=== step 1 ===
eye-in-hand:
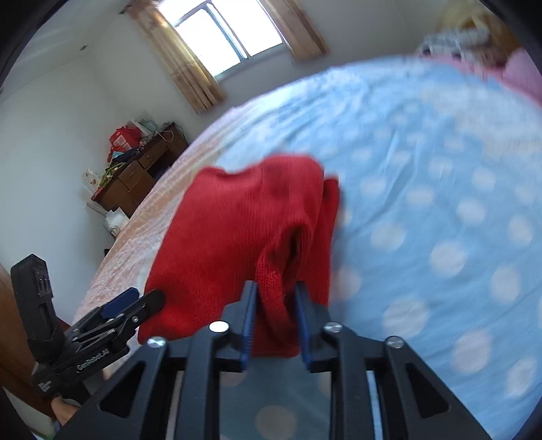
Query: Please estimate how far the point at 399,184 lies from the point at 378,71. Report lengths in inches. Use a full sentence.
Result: distance from the point at 399,184 to the point at 378,71 is roughly 28.7 inches
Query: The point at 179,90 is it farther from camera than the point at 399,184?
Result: yes
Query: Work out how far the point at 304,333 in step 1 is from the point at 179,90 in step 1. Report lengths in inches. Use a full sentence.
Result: Measured in 3D, the distance from the point at 304,333 in step 1 to the point at 179,90 in step 1 is 100.2 inches.
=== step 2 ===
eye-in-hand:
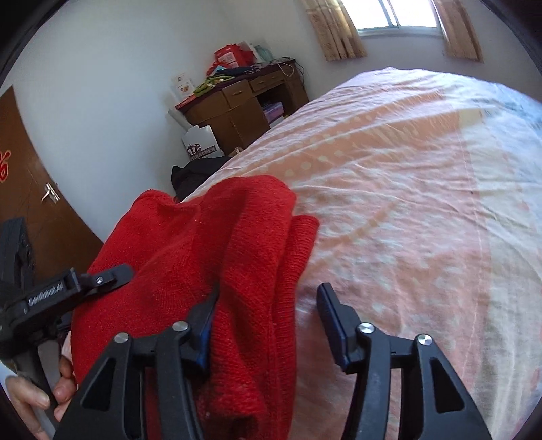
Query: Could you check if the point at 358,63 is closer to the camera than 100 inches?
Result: yes
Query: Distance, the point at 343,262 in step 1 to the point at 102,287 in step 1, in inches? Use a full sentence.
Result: A string stretched from the point at 343,262 in step 1 to the point at 102,287 in step 1 would measure 20.0 inches.
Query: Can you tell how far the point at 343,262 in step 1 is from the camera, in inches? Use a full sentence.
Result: The scene depth at the point at 343,262 in step 1 is 6.5 inches.
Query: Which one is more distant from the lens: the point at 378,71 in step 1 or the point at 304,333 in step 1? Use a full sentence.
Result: Out of the point at 378,71 in step 1 and the point at 304,333 in step 1, the one further from the camera is the point at 378,71 in step 1.
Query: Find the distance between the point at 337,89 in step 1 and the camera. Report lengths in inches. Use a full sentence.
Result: Looking through the camera, the point at 337,89 in step 1 is about 20.8 inches away.
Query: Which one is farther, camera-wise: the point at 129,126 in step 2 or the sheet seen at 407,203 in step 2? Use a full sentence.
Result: Seen from the camera, of the point at 129,126 in step 2 and the sheet seen at 407,203 in step 2 the further one is the point at 129,126 in step 2.
